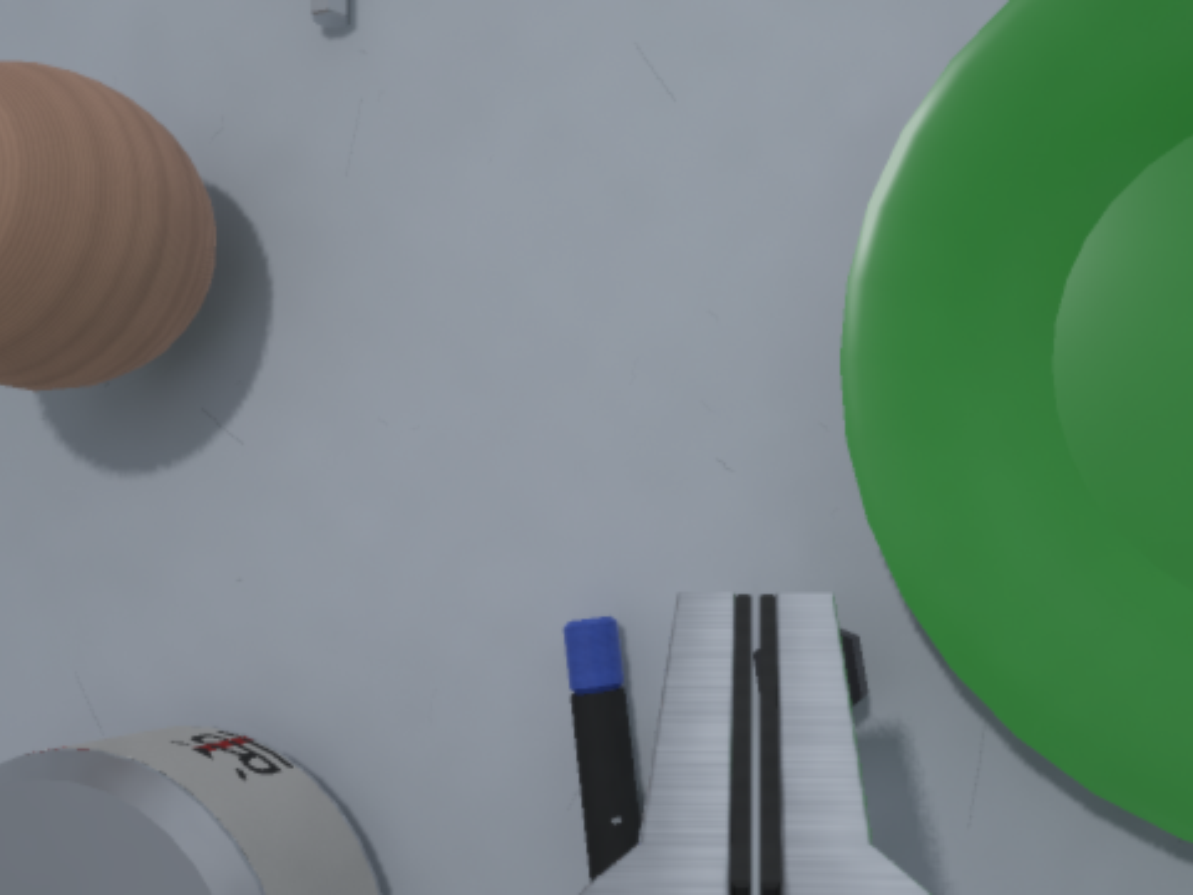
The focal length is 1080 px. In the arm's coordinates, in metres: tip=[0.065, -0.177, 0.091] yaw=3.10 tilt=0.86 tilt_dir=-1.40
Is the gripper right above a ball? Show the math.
Ball: at (60, 229)
Where the gripper would land if lowered vertically: (815, 624)
Gap right in the picture ≈ -0.113 m
Gap up in the picture ≈ 0.061 m
Picture right, in the arm's axes = (cos(yaw), sin(yaw)) = (cos(3.10), sin(3.10)) = (-0.999, 0.042)
Picture up, in the arm's axes = (-sin(yaw), cos(yaw)) = (-0.042, -0.999)
Move = gap right × picture right + gap up × picture up = -0.113 × (-0.999, 0.042) + 0.061 × (-0.042, -0.999) = (0.110, -0.066) m
New position = tip + move = (0.065, -0.177) + (0.110, -0.066) = (0.175, -0.243) m
Length of the move = √(0.110² + (-0.066)²) = 0.128 m
Lined up (within 0.02 m)? 0.128 ≥ 0.02, so no
